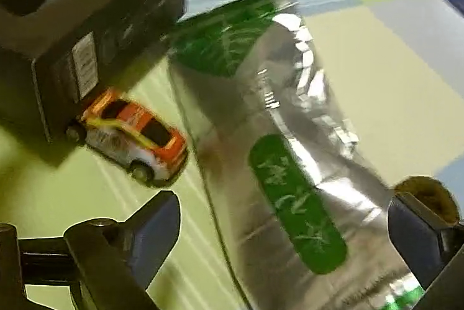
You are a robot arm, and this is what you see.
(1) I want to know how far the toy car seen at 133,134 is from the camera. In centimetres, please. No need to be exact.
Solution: 20
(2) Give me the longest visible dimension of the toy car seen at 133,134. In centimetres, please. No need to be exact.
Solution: 5
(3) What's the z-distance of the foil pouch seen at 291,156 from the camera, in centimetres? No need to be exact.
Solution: 19
